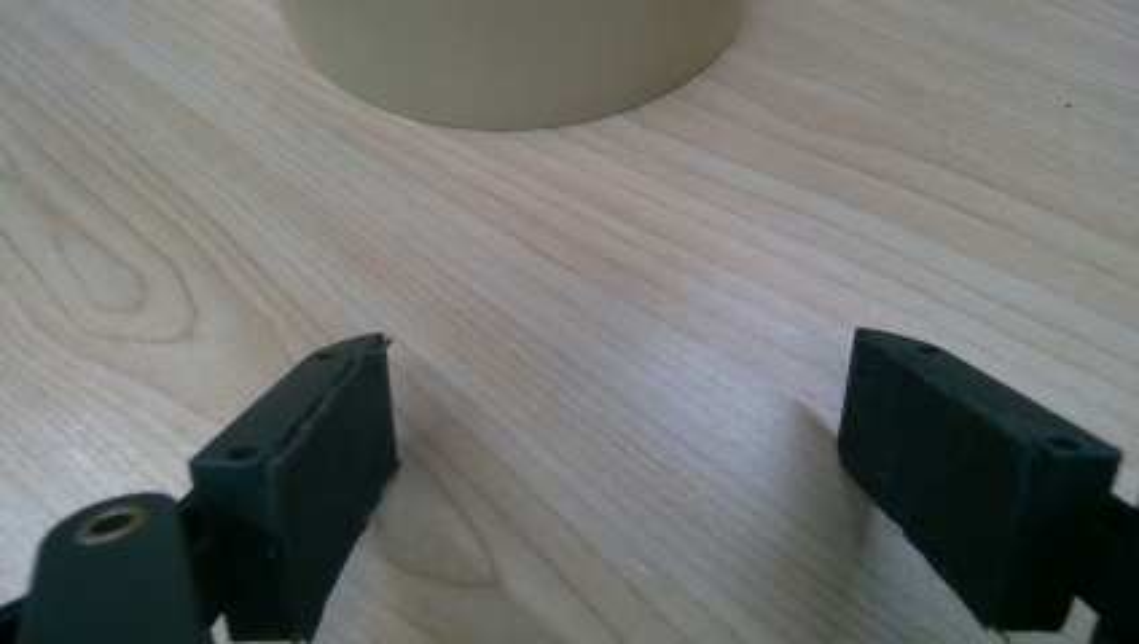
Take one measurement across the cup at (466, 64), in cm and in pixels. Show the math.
True size ≈ 9.8 cm
Endpoints: (312, 64), (705, 64)
Size in the image = 705 - 312 = 393 px
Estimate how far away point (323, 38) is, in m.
0.134
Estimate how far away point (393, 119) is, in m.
0.142
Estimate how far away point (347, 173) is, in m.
0.133
